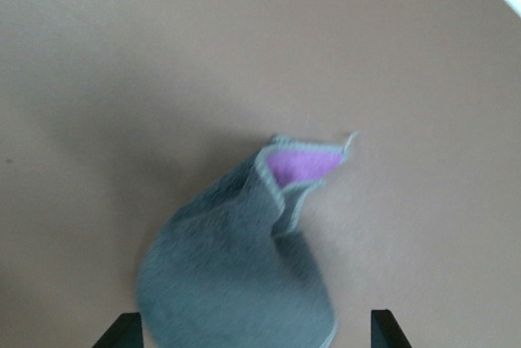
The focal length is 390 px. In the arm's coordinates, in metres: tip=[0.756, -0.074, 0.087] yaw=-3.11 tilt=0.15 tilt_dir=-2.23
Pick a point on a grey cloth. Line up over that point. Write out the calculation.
Grey cloth: at (235, 308)
Spot straight below the gripper: (253, 271)
Gap right in the picture ≈ -0.011 m
Gap up in the picture ≈ -0.024 m
Picture right, in the arm's axes = (cos(yaw), sin(yaw)) = (cos(-3.11), sin(-3.11)) = (-1.000, -0.032)
Picture up, in the arm's axes = (-sin(yaw), cos(yaw)) = (0.032, -1.000)
Move = gap right × picture right + gap up × picture up = -0.011 × (-1.000, -0.032) + (-0.024) × (0.032, -1.000) = (0.010, 0.024) m
Target = tip + move = (0.756, -0.074) + (0.010, 0.024) = (0.766, -0.050) m
Length of the move = √(0.010² + 0.024²) = 0.026 m
Lined up before moving (within 0.02 m)? 0.026 ≥ 0.02, so no
